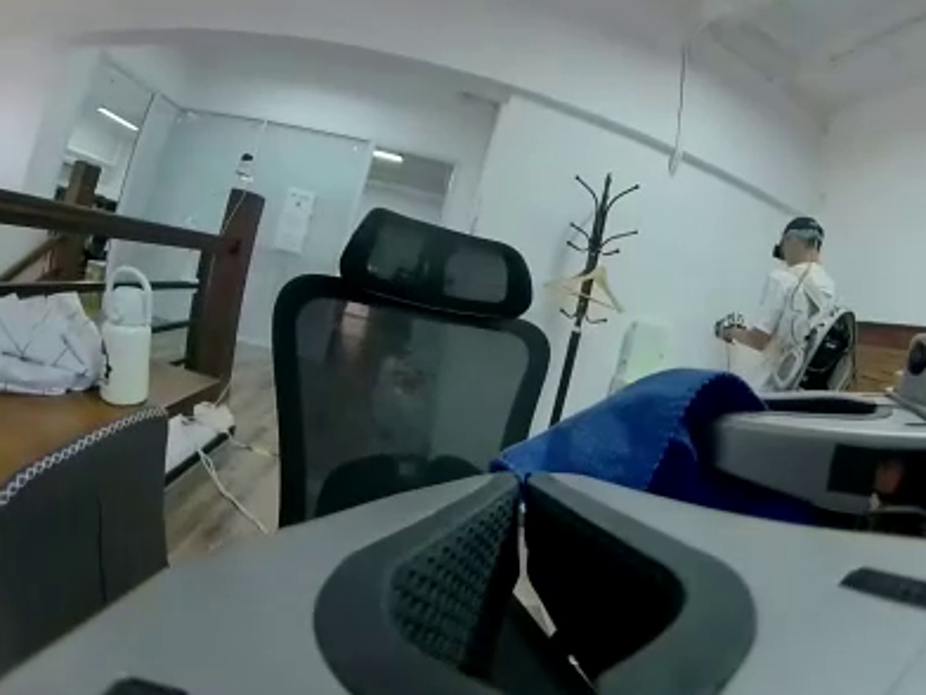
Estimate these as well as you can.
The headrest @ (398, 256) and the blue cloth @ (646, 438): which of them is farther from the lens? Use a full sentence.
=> Looking at the headrest @ (398, 256) and the blue cloth @ (646, 438), the one further back is the headrest.
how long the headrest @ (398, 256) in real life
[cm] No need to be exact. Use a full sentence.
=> Measured end to end, the headrest @ (398, 256) is approximately 34 cm.
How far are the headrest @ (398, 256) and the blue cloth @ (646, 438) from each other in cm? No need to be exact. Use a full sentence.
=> The straight-line distance between the headrest @ (398, 256) and the blue cloth @ (646, 438) is 57 cm.
